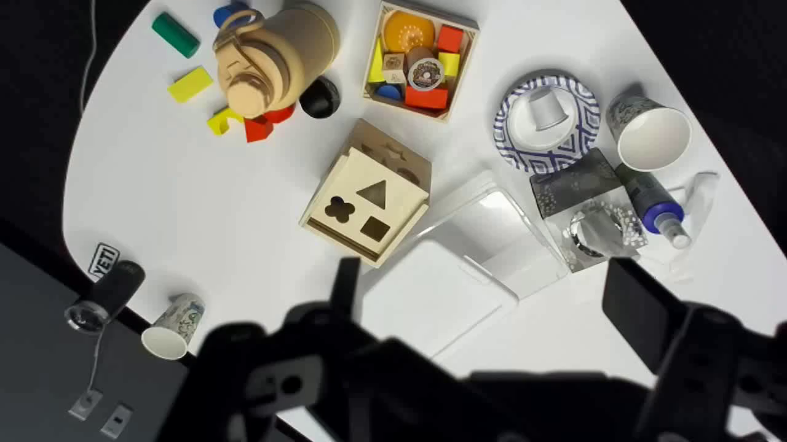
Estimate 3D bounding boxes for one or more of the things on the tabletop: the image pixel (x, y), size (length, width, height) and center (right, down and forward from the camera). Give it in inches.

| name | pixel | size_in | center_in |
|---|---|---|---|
| beige thermos jug | [265, 65] | [3.6, 3.1, 10.5] | [-5.0, -8.3, 21.4] |

